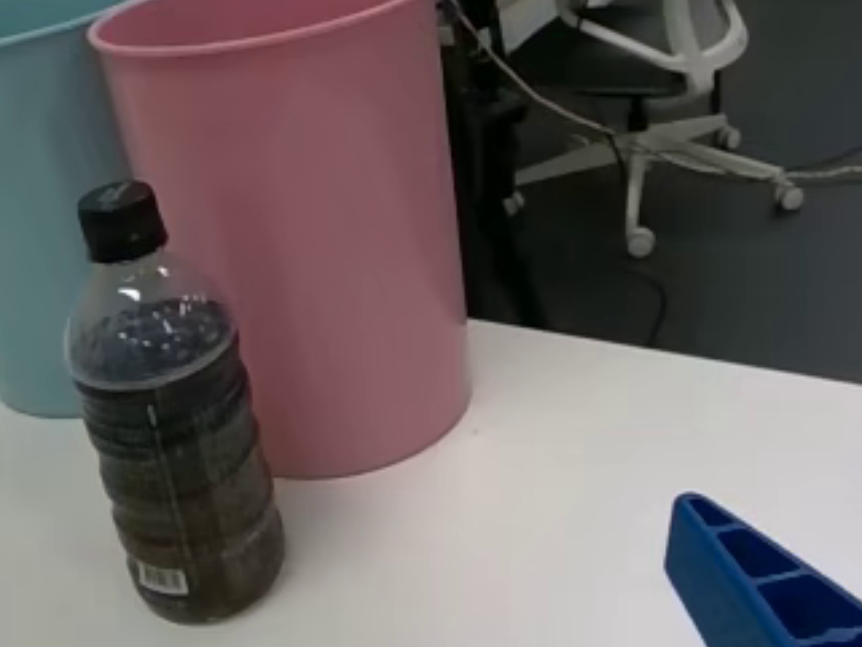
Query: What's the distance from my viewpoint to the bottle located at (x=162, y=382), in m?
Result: roughly 0.393 meters
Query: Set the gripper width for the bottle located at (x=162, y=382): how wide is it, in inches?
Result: roughly 2.5 inches
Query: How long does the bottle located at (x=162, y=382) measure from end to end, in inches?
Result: roughly 7.3 inches
